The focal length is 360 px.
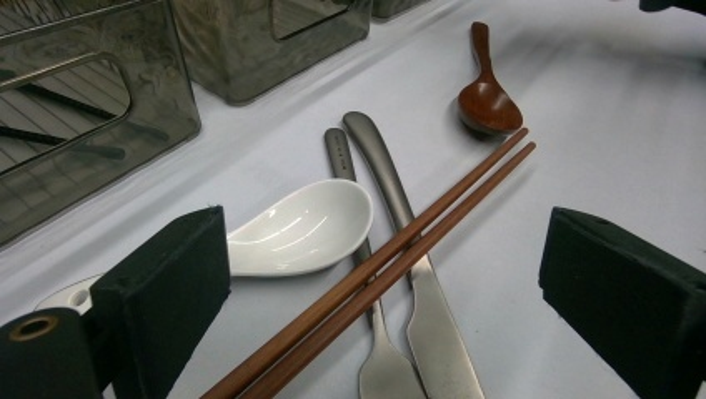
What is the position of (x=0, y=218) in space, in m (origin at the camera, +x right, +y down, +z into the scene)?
(-0.142, 0.008, 0.145)

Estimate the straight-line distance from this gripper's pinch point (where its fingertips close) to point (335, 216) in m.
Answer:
0.05

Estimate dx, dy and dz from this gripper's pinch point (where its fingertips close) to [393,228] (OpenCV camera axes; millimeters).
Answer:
(10, 7, 64)

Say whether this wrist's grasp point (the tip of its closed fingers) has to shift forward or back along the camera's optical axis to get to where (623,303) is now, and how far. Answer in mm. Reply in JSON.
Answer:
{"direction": "back", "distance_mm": 44}

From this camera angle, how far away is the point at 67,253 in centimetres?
15.3

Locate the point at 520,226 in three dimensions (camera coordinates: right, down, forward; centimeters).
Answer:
(8.6, 1.4, 18.5)

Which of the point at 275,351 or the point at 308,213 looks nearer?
the point at 275,351

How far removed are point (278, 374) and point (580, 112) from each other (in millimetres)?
267

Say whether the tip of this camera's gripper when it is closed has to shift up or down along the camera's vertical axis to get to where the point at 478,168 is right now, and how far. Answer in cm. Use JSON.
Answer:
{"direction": "up", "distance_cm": 2.4}

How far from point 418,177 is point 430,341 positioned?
0.09 meters

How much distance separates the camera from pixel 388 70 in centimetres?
27.6

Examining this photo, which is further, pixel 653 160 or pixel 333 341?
pixel 653 160

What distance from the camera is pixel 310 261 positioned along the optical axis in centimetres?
14.7

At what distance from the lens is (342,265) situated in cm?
16.1

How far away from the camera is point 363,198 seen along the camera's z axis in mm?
157

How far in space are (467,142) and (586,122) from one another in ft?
0.33

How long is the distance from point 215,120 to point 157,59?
5.6 centimetres

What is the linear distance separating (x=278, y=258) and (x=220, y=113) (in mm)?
120

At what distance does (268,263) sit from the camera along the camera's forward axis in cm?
14.7

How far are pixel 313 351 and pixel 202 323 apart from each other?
0.188 ft

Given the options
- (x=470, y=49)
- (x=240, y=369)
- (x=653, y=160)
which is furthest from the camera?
(x=470, y=49)

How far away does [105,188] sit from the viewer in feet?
0.58

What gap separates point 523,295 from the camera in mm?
160

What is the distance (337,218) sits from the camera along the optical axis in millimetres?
158

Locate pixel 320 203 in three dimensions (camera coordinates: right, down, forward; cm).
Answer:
(-1.5, 0.2, 16.3)

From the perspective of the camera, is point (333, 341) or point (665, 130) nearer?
point (333, 341)

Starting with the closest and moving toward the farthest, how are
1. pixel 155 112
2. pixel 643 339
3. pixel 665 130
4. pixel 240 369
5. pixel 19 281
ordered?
pixel 643 339
pixel 240 369
pixel 19 281
pixel 155 112
pixel 665 130
